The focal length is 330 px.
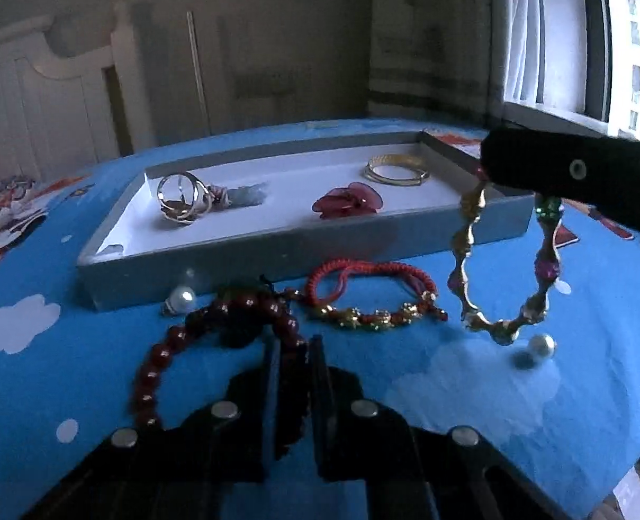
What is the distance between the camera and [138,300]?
16.1cm

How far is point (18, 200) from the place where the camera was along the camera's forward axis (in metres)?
0.52

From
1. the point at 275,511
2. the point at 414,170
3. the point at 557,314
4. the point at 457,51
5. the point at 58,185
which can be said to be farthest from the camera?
the point at 457,51

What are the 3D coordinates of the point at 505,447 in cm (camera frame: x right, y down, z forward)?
(7.0, 6.8, 9.2)

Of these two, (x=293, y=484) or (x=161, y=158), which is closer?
(x=293, y=484)

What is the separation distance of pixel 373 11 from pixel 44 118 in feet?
3.37

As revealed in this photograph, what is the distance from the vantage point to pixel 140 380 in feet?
0.38

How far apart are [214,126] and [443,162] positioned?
2.683 ft

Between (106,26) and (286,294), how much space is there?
1048 millimetres

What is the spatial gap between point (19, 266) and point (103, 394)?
21.4 cm

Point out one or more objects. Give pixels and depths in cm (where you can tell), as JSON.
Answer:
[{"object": "gold bead bracelet", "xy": [502, 263]}, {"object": "dark red bead bracelet", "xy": [211, 336]}, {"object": "grey tray", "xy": [242, 257], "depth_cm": 16.1}, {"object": "gold bangle", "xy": [396, 168]}]

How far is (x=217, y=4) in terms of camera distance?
0.71 metres

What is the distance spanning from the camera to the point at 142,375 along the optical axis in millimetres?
118

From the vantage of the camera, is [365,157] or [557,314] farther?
[365,157]

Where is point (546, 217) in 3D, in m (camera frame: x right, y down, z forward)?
(0.074, -0.014, 0.087)

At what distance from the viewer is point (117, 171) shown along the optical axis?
385 millimetres

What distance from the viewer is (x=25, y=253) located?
22.5 cm

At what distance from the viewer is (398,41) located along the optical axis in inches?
25.18
